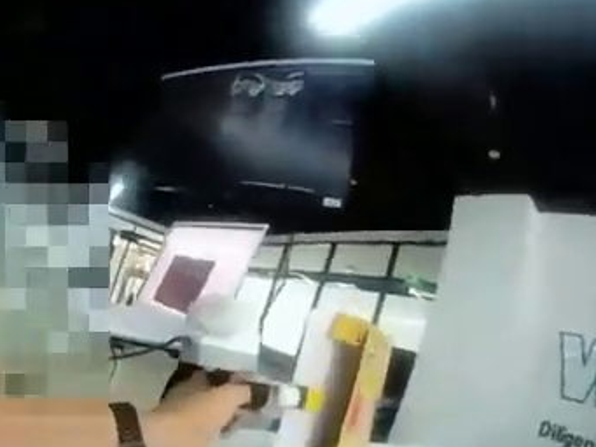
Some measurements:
does pixel (282, 268) exceed 30 feet in distance from the camera
Answer: no
Find which of the open laptop at (196, 278) and pixel (229, 364) lies farther from the camera.
Answer: open laptop at (196, 278)
I want the one farther from the camera, pixel (464, 423) or pixel (458, 208).
Answer: pixel (458, 208)
Which of the two, pixel (397, 292) or pixel (512, 236), is further from the camera?
Answer: pixel (397, 292)
